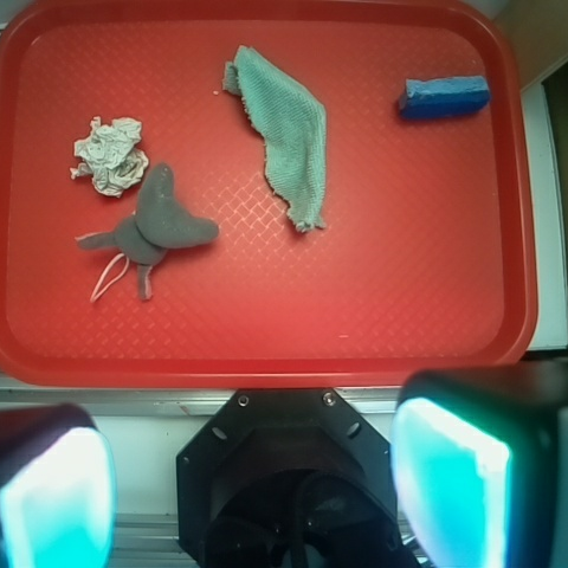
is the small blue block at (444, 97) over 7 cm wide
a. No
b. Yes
a. No
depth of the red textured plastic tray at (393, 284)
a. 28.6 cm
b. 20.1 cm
a. 28.6 cm
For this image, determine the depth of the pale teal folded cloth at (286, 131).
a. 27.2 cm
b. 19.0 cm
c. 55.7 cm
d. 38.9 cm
a. 27.2 cm
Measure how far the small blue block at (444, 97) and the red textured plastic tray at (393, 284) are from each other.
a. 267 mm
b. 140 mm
b. 140 mm
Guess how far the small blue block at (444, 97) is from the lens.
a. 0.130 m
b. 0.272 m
b. 0.272 m
